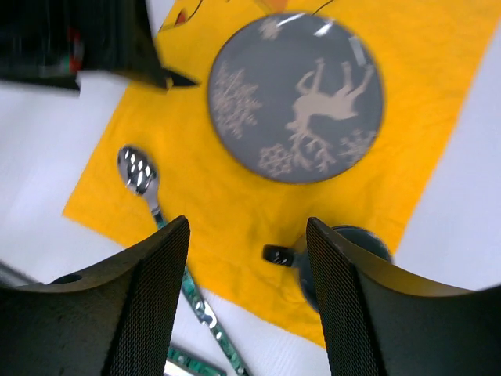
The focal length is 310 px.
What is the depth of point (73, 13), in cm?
17.3
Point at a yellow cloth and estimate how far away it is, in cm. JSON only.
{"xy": [427, 45], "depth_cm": 39.4}
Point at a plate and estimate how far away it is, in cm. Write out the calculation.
Position in the image: (296, 88)
Opposite edges: (208, 98), (383, 98)
Span in the image = 383 - 208 = 175 px
True span ≈ 21.1 cm
Depth = focal length * true span / span in the image = 310 * 21.1 / 175 = 37.4 cm
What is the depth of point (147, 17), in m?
0.206
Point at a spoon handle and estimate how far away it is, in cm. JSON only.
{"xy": [199, 305], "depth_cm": 35.5}
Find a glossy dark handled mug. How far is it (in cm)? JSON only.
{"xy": [293, 256], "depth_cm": 29.5}
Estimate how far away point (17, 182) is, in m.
0.367
